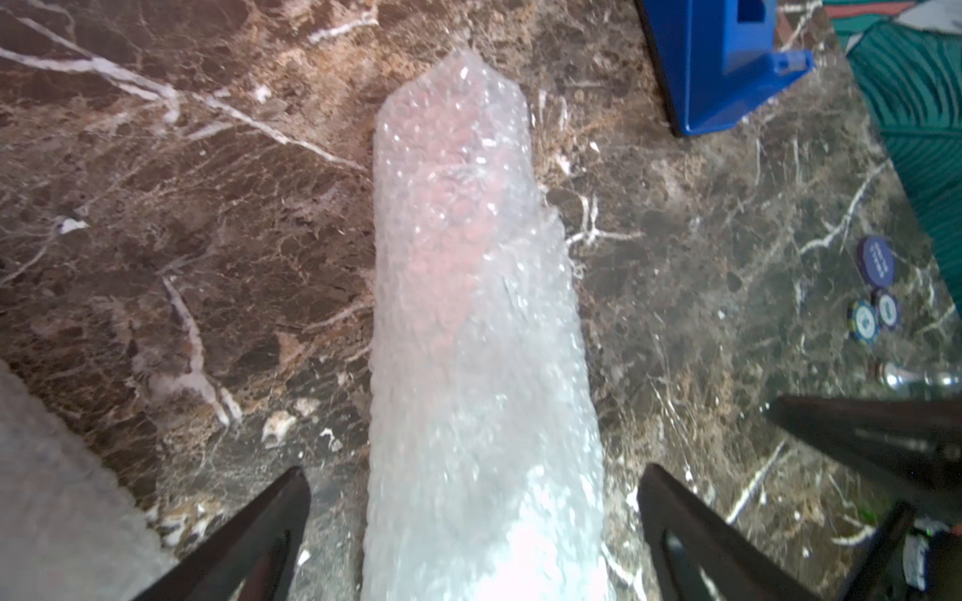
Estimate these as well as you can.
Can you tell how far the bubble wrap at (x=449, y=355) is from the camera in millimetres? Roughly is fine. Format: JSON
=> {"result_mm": 121}
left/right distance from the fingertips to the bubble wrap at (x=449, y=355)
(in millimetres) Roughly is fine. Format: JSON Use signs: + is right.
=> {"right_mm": -9}
